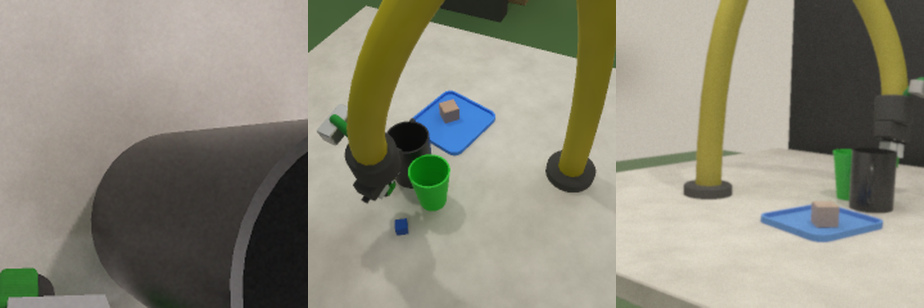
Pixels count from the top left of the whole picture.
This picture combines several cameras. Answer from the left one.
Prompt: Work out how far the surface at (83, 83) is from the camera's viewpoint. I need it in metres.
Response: About 0.199 metres from the camera.

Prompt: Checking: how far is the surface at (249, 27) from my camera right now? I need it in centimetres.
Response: Maybe 23.2 centimetres.

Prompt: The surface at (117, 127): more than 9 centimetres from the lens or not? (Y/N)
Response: Y

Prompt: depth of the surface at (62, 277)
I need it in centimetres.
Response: It's roughly 19.5 centimetres from the lens.

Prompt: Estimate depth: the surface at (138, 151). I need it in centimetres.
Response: Approximately 19.1 centimetres.

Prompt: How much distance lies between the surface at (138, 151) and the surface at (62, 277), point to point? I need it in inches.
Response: That's roughly 2.5 inches.

